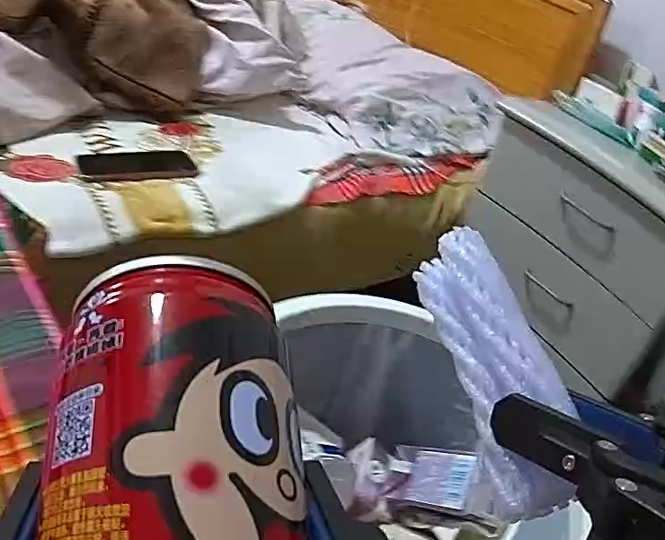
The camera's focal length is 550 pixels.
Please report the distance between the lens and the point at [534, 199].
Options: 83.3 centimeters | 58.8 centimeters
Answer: 83.3 centimeters
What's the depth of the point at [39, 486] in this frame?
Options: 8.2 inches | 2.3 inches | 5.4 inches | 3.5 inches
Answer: 3.5 inches
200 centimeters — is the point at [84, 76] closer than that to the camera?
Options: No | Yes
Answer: Yes
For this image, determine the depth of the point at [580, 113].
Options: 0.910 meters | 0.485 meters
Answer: 0.910 meters
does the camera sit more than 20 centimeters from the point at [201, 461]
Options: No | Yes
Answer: No
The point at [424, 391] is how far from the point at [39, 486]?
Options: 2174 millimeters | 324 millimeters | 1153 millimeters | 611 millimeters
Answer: 324 millimeters
